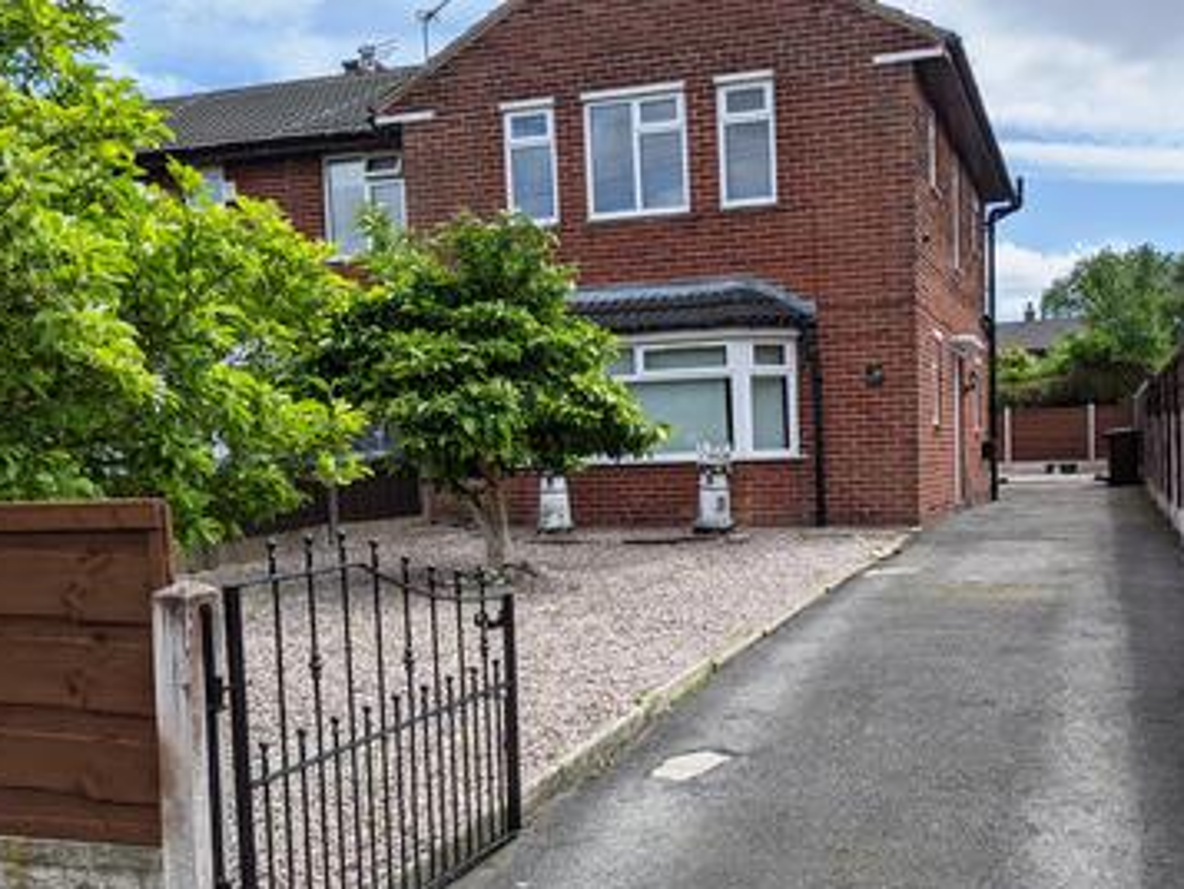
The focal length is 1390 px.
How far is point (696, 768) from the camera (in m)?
6.496
